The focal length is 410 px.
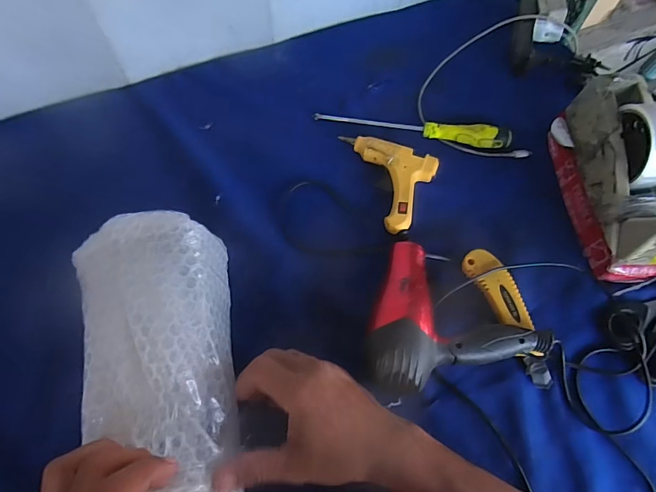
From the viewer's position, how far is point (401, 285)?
389mm

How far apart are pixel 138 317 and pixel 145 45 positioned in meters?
0.382

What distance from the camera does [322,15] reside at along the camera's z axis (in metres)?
0.596

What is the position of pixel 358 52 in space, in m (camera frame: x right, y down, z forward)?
(0.043, -0.269, 0.572)

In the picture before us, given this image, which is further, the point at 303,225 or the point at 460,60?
the point at 460,60

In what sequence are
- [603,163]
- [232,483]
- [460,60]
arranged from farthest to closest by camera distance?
[460,60] → [603,163] → [232,483]

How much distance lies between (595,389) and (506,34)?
1.556 feet

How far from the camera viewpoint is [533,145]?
1.670 ft

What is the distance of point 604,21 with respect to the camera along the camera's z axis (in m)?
1.285

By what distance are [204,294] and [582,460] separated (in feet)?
1.227

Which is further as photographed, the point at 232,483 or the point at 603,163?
the point at 603,163

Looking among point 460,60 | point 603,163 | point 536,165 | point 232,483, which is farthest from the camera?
point 460,60

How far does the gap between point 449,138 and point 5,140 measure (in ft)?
1.812

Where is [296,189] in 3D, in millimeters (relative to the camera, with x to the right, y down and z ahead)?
(-35, -67, 488)

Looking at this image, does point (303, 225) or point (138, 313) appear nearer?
point (138, 313)

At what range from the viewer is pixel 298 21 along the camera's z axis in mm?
584

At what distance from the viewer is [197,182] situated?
1.609 ft

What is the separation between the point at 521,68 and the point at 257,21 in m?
0.363

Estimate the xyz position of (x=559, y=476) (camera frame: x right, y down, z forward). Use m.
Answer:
(0.213, 0.211, 0.366)

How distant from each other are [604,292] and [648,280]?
0.204 feet

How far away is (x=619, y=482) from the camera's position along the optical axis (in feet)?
1.190

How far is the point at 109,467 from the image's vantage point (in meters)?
0.250

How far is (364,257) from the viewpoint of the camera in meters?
0.447
